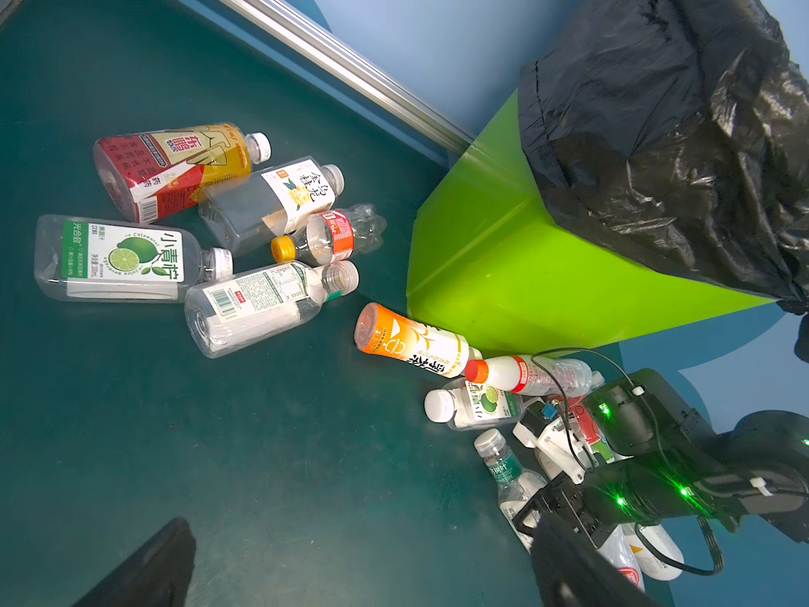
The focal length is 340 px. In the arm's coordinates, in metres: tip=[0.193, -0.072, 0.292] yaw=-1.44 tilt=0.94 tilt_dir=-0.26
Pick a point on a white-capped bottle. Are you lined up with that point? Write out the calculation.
White-capped bottle: pixel (101, 260)
Spot straight below the gripper: (220, 493)
Error right in the image ≈ -0.130 m
Error up in the image ≈ 0.179 m
Image right, in the arm's axes = (cos(yaw), sin(yaw)) = (cos(-1.44), sin(-1.44)) = (0.130, -0.991)
Image up, in the arm's axes = (-sin(yaw), cos(yaw)) = (0.991, 0.130)
Move = error right × image right + error up × image up = -0.130 × (0.130, -0.991) + 0.179 × (0.991, 0.130) = (0.160, 0.152) m
Target = tip + move = (0.193, -0.072) + (0.160, 0.152) = (0.353, 0.080) m
Distance to move = √(0.160² + 0.152²) = 0.221 m
Lined up (within 0.02 m)? 0.221 ≥ 0.02, so no
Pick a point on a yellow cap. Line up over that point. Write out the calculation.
Yellow cap: pixel (283, 247)
Spot straight below the gripper: (220, 493)
Error right in the image ≈ 0.027 m
Error up in the image ≈ 0.239 m
Image right, in the arm's axes = (cos(yaw), sin(yaw)) = (cos(-1.44), sin(-1.44)) = (0.130, -0.991)
Image up, in the arm's axes = (-sin(yaw), cos(yaw)) = (0.991, 0.130)
Move = error right × image right + error up × image up = 0.027 × (0.130, -0.991) + 0.239 × (0.991, 0.130) = (0.240, 0.004) m
Target = tip + move = (0.193, -0.072) + (0.240, 0.004) = (0.433, -0.068) m
Distance to move = √(0.240² + 0.004²) = 0.240 m
Lined up already (within 0.02 m)? 0.240 ≥ 0.02, so no
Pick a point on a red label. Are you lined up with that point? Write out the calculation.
Red label: pixel (522, 365)
Spot straight below the gripper: (220, 493)
Error right in the image ≈ 0.344 m
Error up in the image ≈ 0.139 m
Image right, in the arm's axes = (cos(yaw), sin(yaw)) = (cos(-1.44), sin(-1.44)) = (0.130, -0.991)
Image up, in the arm's axes = (-sin(yaw), cos(yaw)) = (0.991, 0.130)
Move = error right × image right + error up × image up = 0.344 × (0.130, -0.991) + 0.139 × (0.991, 0.130) = (0.182, -0.323) m
Target = tip + move = (0.193, -0.072) + (0.182, -0.323) = (0.375, -0.395) m
Distance to move = √(0.182² + (-0.323)²) = 0.371 m
Lined up (within 0.02 m)? 0.371 ≥ 0.02, so no
